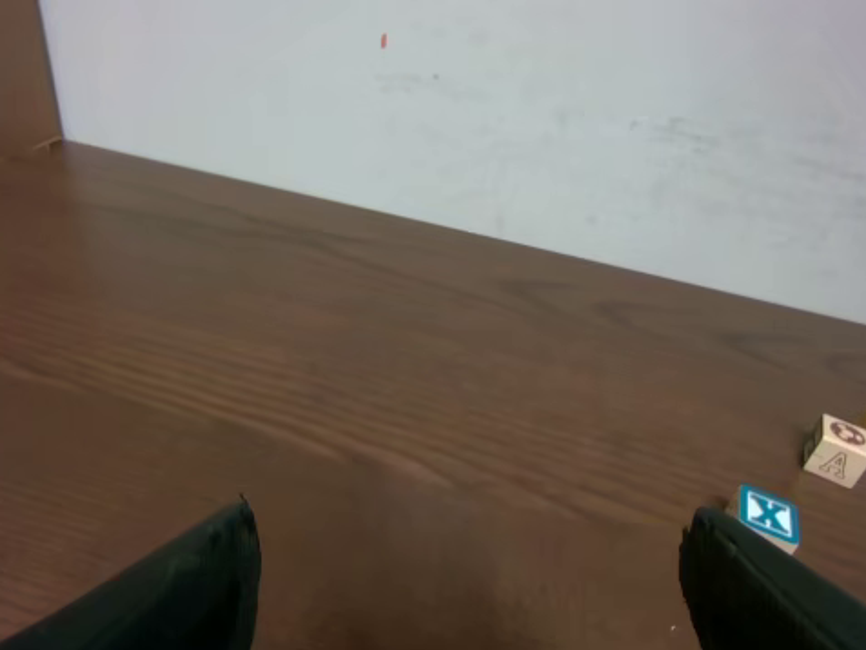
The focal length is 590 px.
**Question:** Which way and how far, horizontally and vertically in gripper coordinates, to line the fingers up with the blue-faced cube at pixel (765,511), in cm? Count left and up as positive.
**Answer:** [-15.2, -14.7]

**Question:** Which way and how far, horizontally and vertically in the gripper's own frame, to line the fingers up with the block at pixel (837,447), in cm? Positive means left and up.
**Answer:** [-23.0, -15.8]

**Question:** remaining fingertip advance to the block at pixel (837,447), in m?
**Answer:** 0.227

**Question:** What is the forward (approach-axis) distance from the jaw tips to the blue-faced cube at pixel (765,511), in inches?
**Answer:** 6.3

